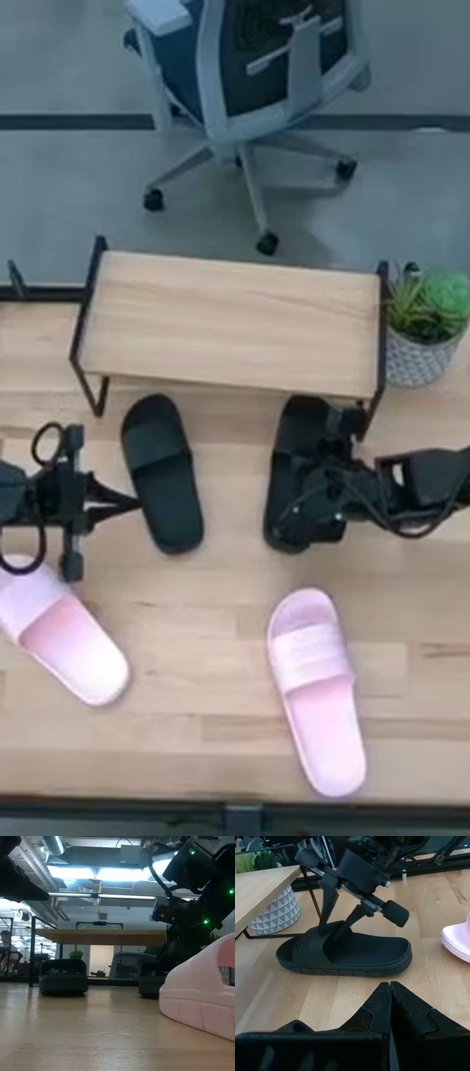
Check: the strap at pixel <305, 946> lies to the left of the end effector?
yes
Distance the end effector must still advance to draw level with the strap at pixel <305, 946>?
22.6 cm
